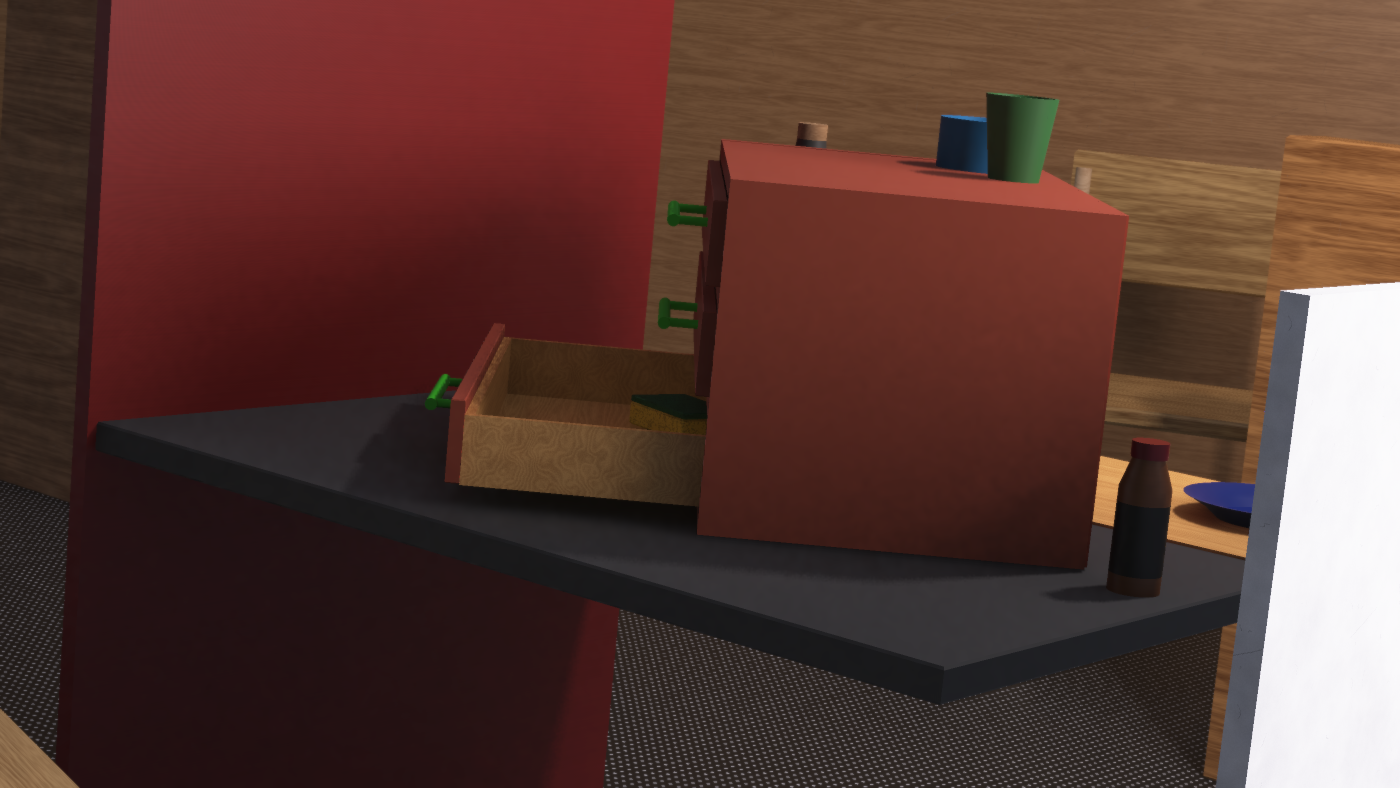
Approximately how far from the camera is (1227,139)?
4.94m

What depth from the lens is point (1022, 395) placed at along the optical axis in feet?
6.78

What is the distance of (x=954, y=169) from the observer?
2.42 metres

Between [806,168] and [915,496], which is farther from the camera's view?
[806,168]

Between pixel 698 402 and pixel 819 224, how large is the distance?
430mm

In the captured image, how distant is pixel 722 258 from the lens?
6.770 ft

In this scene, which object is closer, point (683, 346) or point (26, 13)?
point (26, 13)

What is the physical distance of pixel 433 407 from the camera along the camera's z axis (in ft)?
7.41

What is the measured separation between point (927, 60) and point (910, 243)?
3.08 m

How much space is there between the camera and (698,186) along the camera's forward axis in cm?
520.5

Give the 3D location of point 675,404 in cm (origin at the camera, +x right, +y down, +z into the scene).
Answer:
(-2.3, 1.0, 241.2)

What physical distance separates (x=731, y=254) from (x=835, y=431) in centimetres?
16.6

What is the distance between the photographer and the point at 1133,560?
201.5cm

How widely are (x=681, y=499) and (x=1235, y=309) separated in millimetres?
3075

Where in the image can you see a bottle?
(1141, 521)

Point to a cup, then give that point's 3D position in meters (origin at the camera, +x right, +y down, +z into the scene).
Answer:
(1018, 135), at (0.287, -0.233, 2.313)

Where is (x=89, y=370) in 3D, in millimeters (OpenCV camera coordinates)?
(-552, -21, 2317)

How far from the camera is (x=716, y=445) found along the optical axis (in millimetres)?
2070

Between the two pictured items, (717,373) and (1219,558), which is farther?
(1219,558)
